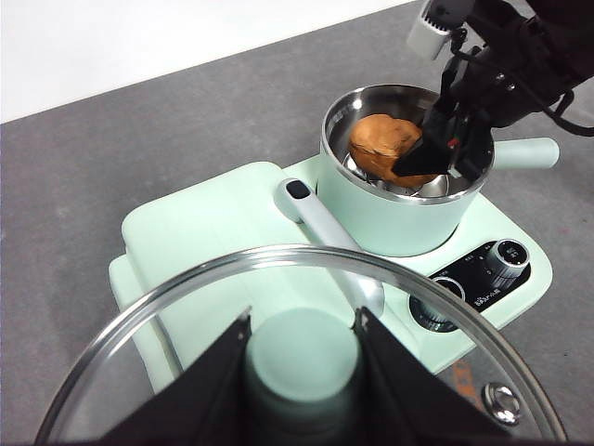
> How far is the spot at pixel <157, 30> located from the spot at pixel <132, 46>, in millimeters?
43
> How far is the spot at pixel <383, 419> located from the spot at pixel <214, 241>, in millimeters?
302
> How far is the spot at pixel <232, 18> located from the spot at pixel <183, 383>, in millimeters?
688
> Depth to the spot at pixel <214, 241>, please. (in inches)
14.7
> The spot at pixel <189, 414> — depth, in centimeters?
7.4
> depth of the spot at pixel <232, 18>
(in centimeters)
66.6
